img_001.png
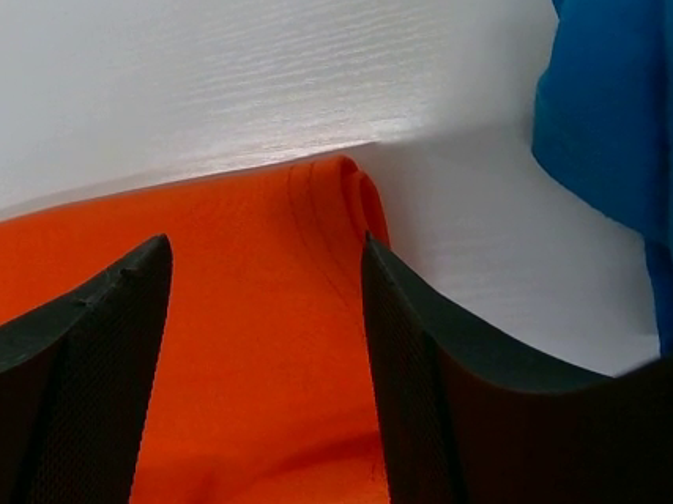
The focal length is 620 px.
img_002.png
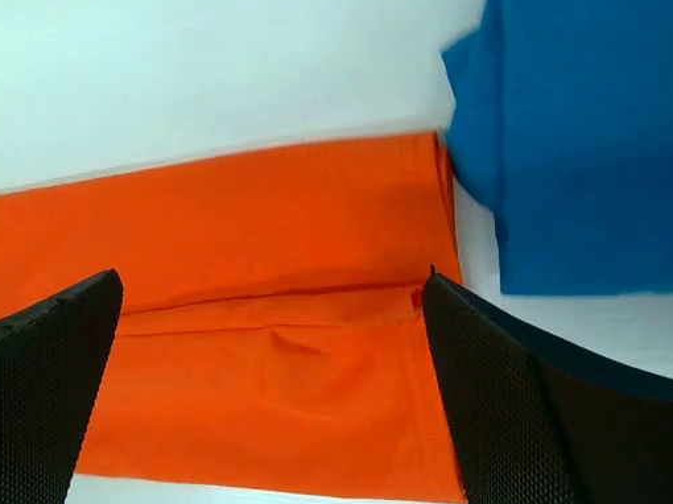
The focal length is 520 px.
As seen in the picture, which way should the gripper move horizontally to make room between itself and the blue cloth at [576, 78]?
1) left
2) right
1) left
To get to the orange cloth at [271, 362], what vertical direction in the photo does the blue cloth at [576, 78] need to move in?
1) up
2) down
2) down
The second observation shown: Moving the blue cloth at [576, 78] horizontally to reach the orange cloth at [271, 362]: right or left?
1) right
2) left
2) left
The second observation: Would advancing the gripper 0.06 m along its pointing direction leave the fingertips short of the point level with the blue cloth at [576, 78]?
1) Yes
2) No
1) Yes
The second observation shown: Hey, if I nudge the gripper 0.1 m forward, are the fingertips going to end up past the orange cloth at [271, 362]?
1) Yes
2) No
1) Yes
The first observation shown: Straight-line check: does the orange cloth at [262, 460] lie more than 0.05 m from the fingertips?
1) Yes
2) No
1) Yes
